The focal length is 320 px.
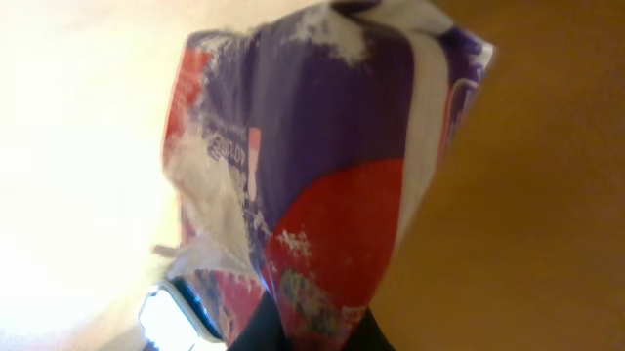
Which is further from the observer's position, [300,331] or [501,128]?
[501,128]

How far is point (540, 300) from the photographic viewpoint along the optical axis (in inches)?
7.45

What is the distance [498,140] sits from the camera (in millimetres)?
208

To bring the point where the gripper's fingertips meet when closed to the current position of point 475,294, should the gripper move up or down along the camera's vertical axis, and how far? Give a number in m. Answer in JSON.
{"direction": "down", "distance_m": 0.048}

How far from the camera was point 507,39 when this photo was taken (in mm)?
207

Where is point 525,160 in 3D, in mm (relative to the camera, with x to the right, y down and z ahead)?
(136, -9, 197)

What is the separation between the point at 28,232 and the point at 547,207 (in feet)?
1.41

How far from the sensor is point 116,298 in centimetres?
43.9

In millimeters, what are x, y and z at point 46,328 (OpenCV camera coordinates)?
(-352, 206, 420)

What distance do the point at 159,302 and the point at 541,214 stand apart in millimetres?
412

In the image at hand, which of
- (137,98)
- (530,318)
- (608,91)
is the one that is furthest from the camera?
(137,98)

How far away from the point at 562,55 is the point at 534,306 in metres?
0.15

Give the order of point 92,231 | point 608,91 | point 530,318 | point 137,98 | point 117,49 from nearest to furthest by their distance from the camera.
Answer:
point 608,91 < point 530,318 < point 117,49 < point 137,98 < point 92,231

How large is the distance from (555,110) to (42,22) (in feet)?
1.18

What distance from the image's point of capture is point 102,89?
273 millimetres

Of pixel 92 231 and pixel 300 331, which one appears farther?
pixel 92 231

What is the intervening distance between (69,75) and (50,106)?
3.1 cm

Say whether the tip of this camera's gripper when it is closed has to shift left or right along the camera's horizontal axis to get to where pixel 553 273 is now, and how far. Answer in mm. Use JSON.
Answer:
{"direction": "right", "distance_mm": 144}

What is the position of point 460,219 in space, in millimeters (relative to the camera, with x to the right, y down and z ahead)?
(107, 32, 224)

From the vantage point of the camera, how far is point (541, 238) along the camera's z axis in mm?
190

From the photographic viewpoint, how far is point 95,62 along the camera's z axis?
0.26 meters

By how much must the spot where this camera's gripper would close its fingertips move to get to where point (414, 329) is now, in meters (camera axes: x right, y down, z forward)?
(0.081, 0.085, 0.149)

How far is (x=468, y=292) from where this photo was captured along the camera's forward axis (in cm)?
21.8

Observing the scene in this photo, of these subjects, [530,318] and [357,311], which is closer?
[357,311]

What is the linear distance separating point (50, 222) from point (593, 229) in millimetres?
433

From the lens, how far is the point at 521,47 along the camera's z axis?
201 millimetres

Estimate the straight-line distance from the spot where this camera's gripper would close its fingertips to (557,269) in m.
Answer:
0.17
